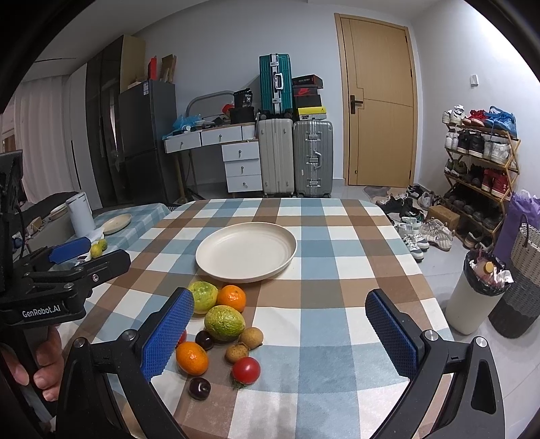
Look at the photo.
**Question:** is the spot at 331,317 more distant from the lens than the spot at 377,257
**Answer:** no

**Question:** What distance separates the dark fridge from the camera?
**Answer:** 2.40 metres

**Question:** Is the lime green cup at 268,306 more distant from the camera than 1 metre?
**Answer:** I don't see any lime green cup in this image.

**Question:** camera to the tabletop at 338,270 distance pls
**Answer:** 0.43 metres

**Question:** Can you see a wooden door?
**Answer:** yes

**Question:** Depth to the spot at 224,197, please.
**Answer:** 2.84 metres

**Question:** What's the straight distance from the spot at 169,98 over to the empty plate at 246,253?
**Answer:** 3.25 metres

